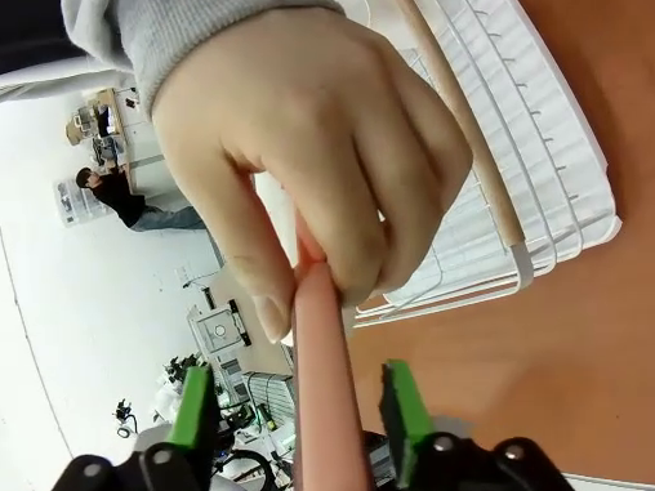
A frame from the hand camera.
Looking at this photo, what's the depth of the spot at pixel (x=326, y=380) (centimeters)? 13
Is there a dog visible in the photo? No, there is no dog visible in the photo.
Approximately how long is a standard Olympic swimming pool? A standard Olympic swimming pool is 50 metres long.
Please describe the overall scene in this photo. A hand in a grey sleeve holds a long pinkish object near a gripper with green-tipped fingers, beside a white wire basket with a wooden bar on an orange-brown surface. The view is turned sideways, and the background shows a white-walled room with a person in a dark top and various pieces of equipment.
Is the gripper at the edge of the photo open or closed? The gripper is open.
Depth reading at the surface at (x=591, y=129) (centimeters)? 34
